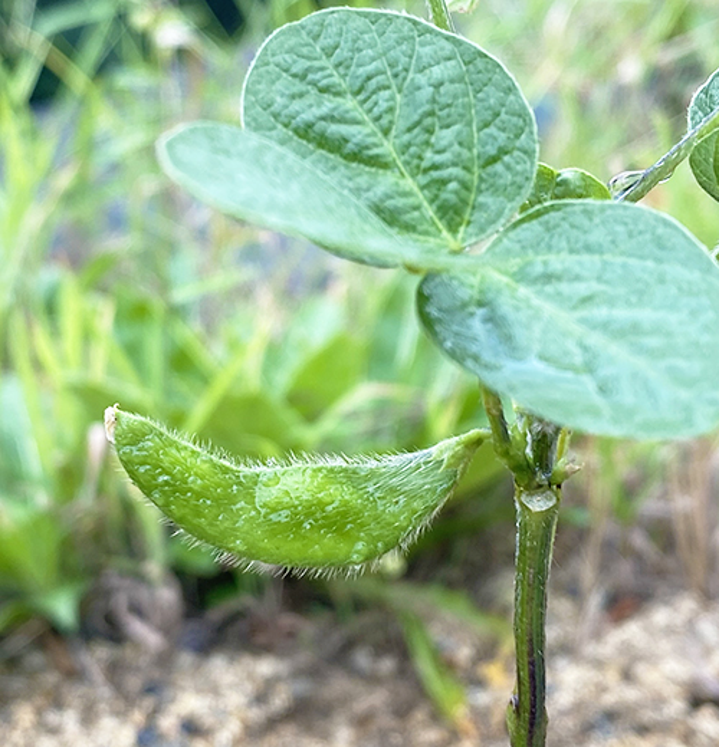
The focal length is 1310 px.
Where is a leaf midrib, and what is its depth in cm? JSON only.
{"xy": [384, 140], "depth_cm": 17.2}
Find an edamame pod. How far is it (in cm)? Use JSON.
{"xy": [289, 494], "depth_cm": 19.0}
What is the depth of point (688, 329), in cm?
14.2
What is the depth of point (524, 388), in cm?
14.3
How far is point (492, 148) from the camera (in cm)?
16.7
